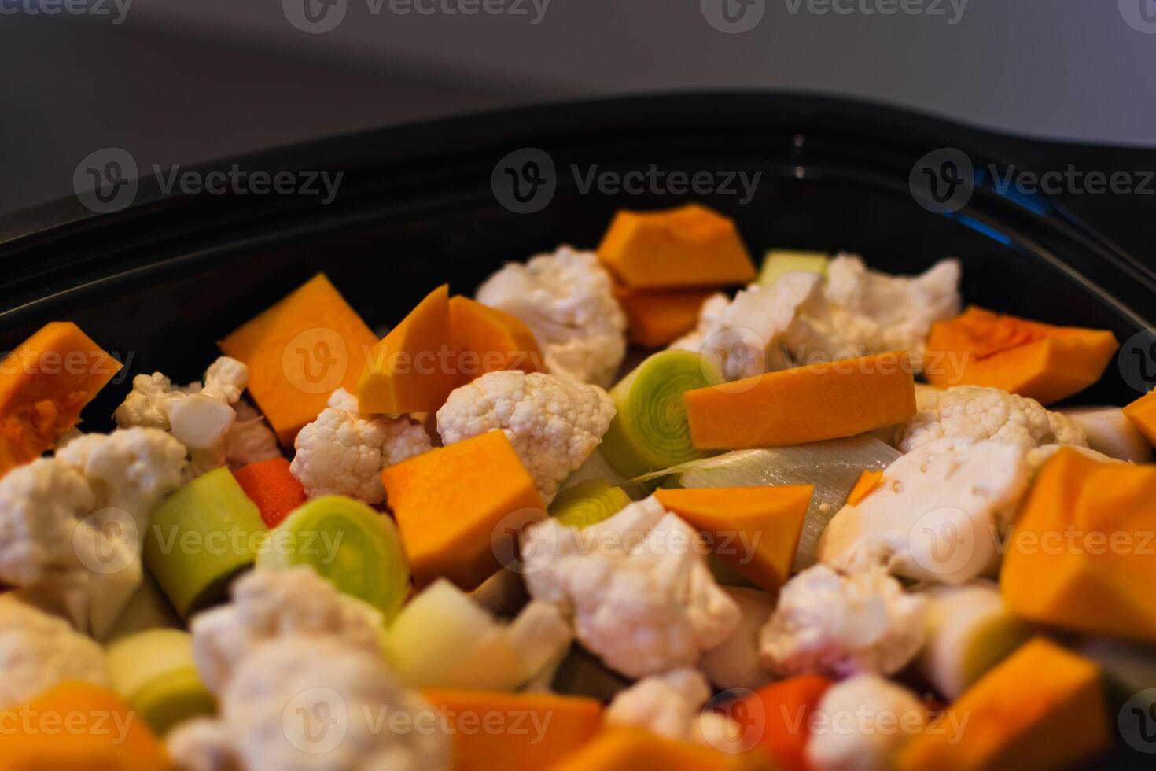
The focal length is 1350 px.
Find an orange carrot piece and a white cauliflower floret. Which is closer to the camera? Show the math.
Orange carrot piece: pixel (270, 489), depth ≈ 28.5 cm
White cauliflower floret: pixel (632, 588), depth ≈ 24.3 cm
Compare the depths: 24.3 < 28.5
Closer to the camera: white cauliflower floret
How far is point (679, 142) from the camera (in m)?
0.351
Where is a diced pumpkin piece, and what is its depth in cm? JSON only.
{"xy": [804, 403], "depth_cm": 28.5}
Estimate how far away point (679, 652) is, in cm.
24.5
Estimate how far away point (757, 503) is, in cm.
26.3
